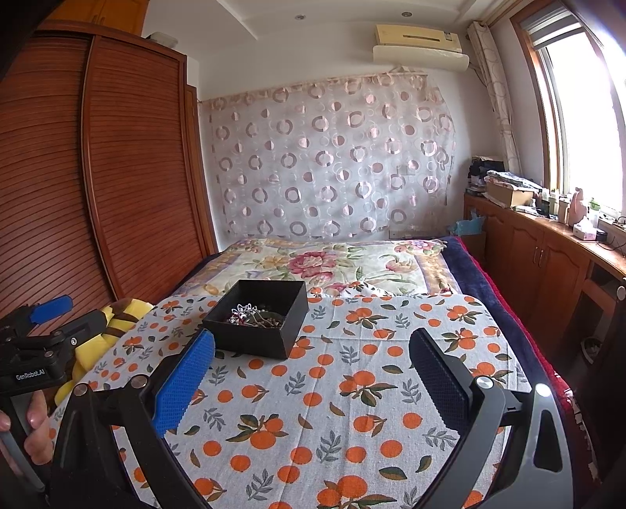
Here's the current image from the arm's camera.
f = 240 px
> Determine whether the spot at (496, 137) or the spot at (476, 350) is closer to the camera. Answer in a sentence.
Comparing how far the spot at (496, 137) and the spot at (476, 350) are from the camera, the nearer is the spot at (476, 350).
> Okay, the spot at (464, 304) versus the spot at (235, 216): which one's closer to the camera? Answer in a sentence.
Checking the spot at (464, 304) against the spot at (235, 216), the one with less depth is the spot at (464, 304).
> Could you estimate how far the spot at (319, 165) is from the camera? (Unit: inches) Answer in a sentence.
Looking through the camera, the spot at (319, 165) is about 79.4 inches away.
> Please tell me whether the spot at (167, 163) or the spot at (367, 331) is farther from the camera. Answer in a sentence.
Measured from the camera, the farther of the spot at (167, 163) and the spot at (367, 331) is the spot at (167, 163).
